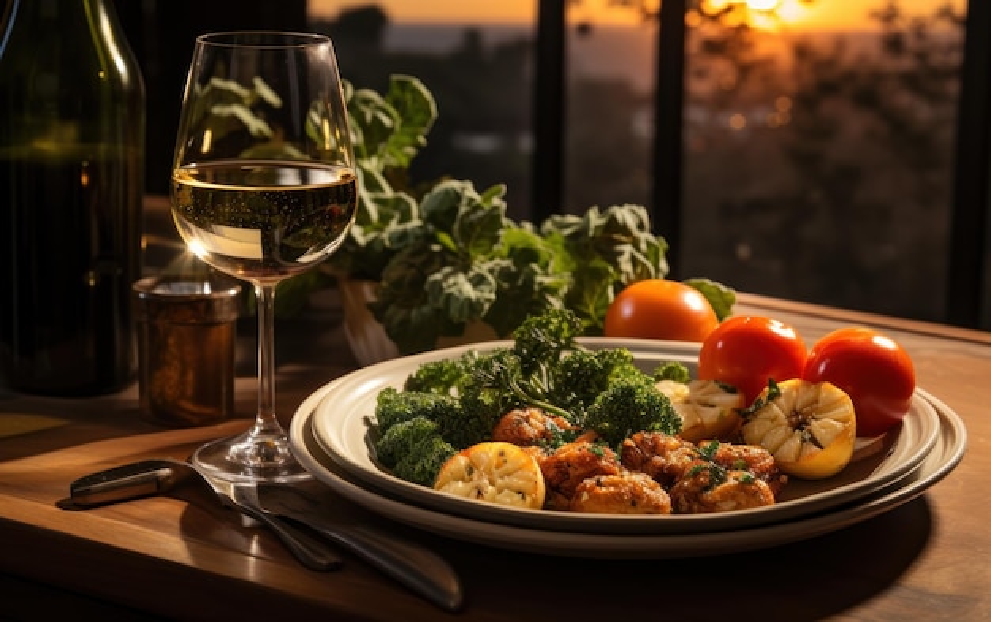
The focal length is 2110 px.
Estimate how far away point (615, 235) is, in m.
1.251
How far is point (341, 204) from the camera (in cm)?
98.3
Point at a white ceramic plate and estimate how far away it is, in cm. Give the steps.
Location: (632, 545)
Edge pixels: (318, 478), (960, 459)
Span in the image = sqrt((960 - 318)^2 + (478 - 459)^2) = 642 px
Real span: about 26.3 cm
Depth = focal length * real span / span in the image = 2110 * 26.3 / 642 = 86.4 cm
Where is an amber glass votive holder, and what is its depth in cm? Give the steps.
Location: (186, 348)
Edge pixels: (186, 279), (187, 426)
Span in the image = sqrt((187 - 186)^2 + (426 - 279)^2) = 147 px
Real span: about 7.6 cm
Depth = focal length * real span / span in the image = 2110 * 7.6 / 147 = 109.1 cm
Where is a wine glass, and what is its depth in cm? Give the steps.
Location: (263, 193)
Edge pixels: (254, 478), (266, 32)
Span in the image = sqrt((266 - 254)^2 + (478 - 32)^2) = 446 px
Real span: about 20.8 cm
Depth = focal length * real span / span in the image = 2110 * 20.8 / 446 = 98.4 cm
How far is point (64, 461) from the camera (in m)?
1.033
